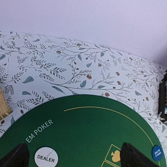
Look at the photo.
how far sideways is the white DEALER button at (46, 158) from the tool tip
In cm, please. No need to be exact. Just the number. Positive means right. -> -6
I'm the arm. In my wrist camera, how far is the white DEALER button at (46, 158) above or below where I'm pointing, in cm? No need to be exact. Just the number. Positive means up. -> -14
would 4 centimetres of forward travel leave the gripper short of the white DEALER button at (46, 158) -> Yes.
